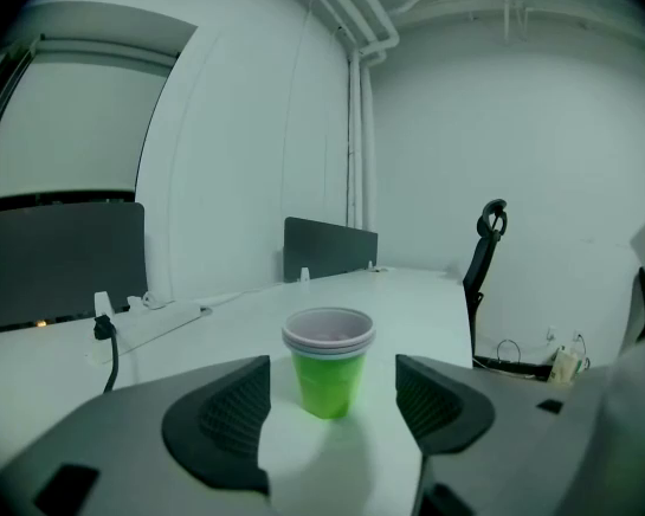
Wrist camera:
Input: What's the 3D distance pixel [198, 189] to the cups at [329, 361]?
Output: 63.1 centimeters.
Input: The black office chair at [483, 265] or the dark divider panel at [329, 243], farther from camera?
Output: The dark divider panel.
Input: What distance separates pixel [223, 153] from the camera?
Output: 55.1 centimeters.
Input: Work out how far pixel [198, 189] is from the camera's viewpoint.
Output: 50.3 centimeters.
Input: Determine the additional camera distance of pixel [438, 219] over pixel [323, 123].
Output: 17.5 centimeters.
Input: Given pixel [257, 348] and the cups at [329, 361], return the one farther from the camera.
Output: Pixel [257, 348].
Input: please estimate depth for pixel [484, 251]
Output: 54.0 centimeters.
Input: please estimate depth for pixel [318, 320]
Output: 15.6 centimeters.
